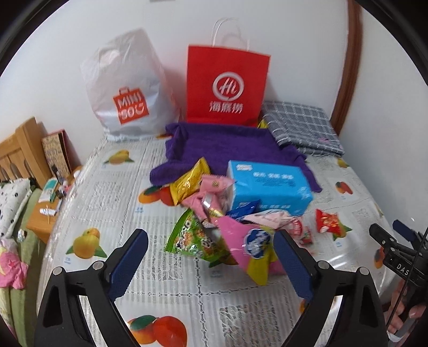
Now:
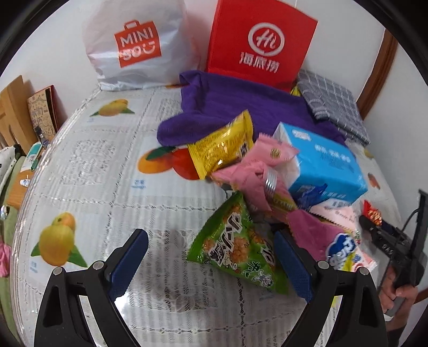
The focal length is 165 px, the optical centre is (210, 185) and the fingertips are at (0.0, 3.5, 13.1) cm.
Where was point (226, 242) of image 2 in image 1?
[182, 236]
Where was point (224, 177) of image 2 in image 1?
[185, 202]
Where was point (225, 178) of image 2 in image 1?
[186, 202]
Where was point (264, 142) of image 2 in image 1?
[207, 179]
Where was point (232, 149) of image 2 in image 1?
[193, 184]
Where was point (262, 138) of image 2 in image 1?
[206, 177]
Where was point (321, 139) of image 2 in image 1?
[266, 166]
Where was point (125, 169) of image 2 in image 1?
[130, 200]
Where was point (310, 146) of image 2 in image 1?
[249, 174]
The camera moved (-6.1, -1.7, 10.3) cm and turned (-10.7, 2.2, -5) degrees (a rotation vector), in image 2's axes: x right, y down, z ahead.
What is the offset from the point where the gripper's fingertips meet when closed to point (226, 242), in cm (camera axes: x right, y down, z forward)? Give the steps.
Match in image 1: (182, 236)
Lens distortion: too large to triangulate
Depth by eye ≈ 11.3 cm
Right of the camera ≈ 1.1 cm
Down from the camera ≈ 4.1 cm
Offset = (right, down, depth) - fingertips = (1.1, 4.1, 11.3) - (0.0, 3.5, 13.1) = (1.1, 0.6, -1.8) cm
Between the fingers? yes
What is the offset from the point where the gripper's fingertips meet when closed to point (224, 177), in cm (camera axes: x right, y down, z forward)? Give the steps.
Match in image 1: (185, 202)
Lens distortion: small
Corrected for the turn = (185, 202) rotated by (10.7, -2.2, 5) degrees = (178, 169)
Parallax in x = 178 - 224 = -46 px
Pixels from centre = 178 - 210 = -32 px
Depth = (focal length * move right - pixels from centre * move ahead) / parallax = (165 * (-6.1) - (-32) * 10.3) / (-46) = (-1006.5 - (-329.6)) / (-46) = -676.9 / (-46) = 14.7 cm
Right of the camera = (x - centre x) * depth / focal length = (224 - 210) * 14.7 / 165 = 1.2 cm
Down from the camera = (y - centre y) * depth / focal length = (177 - 185) * 14.7 / 165 = -0.7 cm
Offset = (right, down, depth) - fingertips = (1.2, -0.7, 14.7) - (0.0, 3.5, 13.1) = (1.2, -4.2, 1.6) cm
Between the fingers? no
